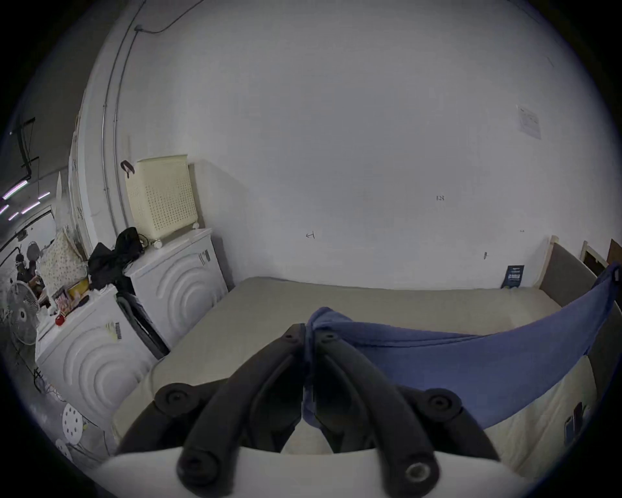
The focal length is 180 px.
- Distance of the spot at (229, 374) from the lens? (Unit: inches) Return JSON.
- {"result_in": 19.4}
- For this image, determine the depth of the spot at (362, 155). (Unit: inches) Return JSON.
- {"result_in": 28.4}
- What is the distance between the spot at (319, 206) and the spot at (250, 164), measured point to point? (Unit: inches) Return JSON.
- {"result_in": 17.3}
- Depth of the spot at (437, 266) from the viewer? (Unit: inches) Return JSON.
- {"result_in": 31.5}
